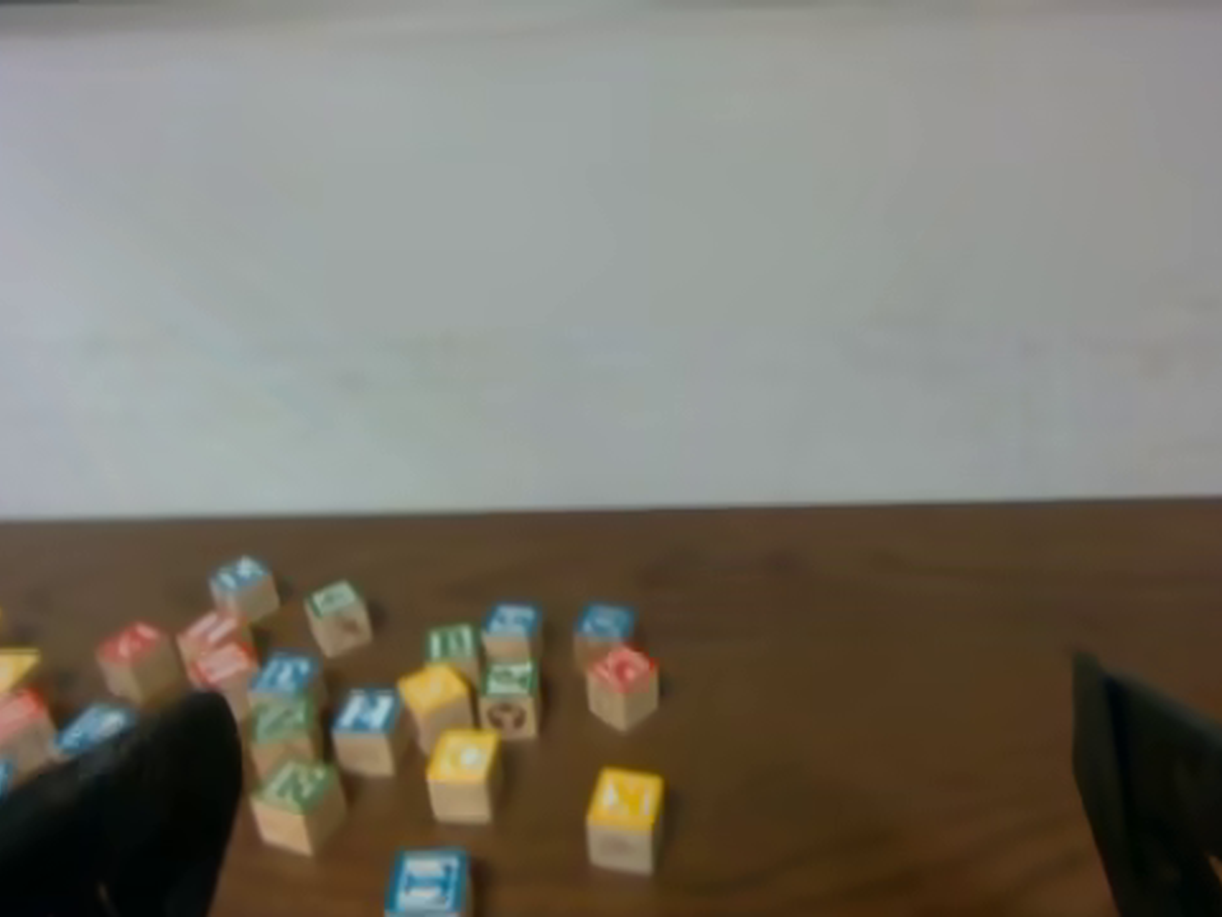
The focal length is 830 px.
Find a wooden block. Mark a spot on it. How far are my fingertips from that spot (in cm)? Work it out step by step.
Where the fingertips would meet: pixel (639, 758), depth ≈ 9.5 cm
Wooden block: pixel (464, 762), depth ≈ 40.4 cm
Forward = object depth − fingertip depth = 40.4 − 9.5 = 30.9 cm
Right of the fingertips ≈ -8.6 cm
Down from the fingertips ≈ 11.6 cm
Distance = √(forward² + right² + down²) = √(30.9² + (-8.6)² + 11.6²) = 34.1 cm
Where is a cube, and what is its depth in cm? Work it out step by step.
Pixel: (436, 867)
Edges: (390, 882), (469, 882)
Apparent span = 469 − 390 = 79 px
Physical span ≈ 3.3 cm
Distance = focal length × physical span ÷ apparent span = 830 × 3.3 ÷ 79 = 34.7 cm
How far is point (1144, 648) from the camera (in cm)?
50.4
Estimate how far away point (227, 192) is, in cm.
56.2
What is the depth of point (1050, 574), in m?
0.57
